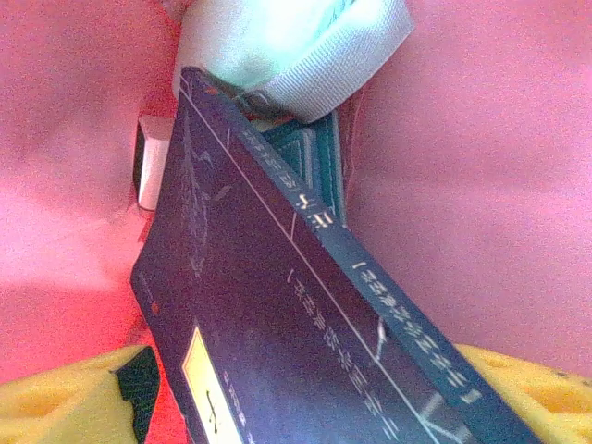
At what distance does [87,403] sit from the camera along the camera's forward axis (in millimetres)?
65

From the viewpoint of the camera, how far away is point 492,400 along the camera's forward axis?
58mm

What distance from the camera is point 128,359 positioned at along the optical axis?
0.268 ft

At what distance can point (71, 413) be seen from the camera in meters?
0.062

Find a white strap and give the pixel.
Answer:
[340,69]

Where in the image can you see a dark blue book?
[277,305]

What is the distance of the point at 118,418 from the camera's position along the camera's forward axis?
76 mm

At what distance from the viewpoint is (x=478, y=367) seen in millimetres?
76

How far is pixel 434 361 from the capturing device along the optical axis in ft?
0.203
